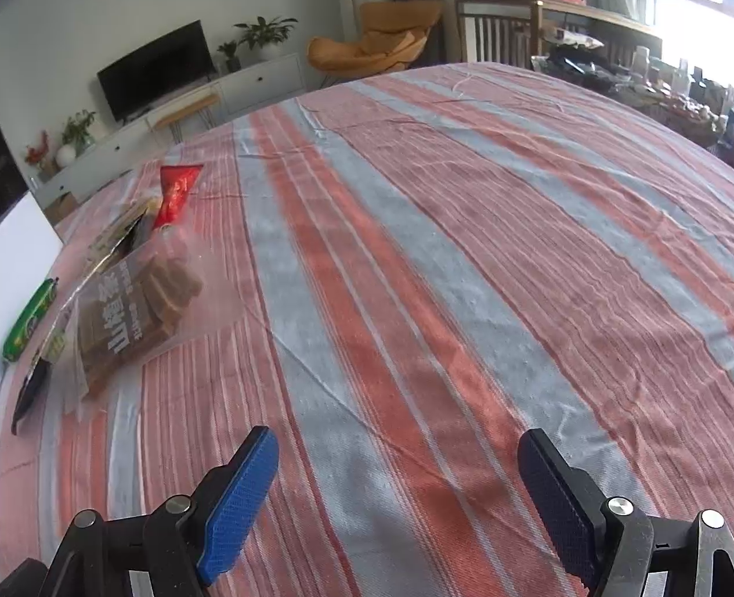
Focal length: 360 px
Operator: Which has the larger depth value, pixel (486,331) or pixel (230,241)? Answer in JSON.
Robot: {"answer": "pixel (230,241)"}
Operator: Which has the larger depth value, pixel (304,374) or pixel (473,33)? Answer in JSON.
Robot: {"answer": "pixel (473,33)"}
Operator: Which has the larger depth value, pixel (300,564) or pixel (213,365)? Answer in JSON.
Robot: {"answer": "pixel (213,365)"}
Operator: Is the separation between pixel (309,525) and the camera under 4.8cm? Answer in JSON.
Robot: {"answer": false}
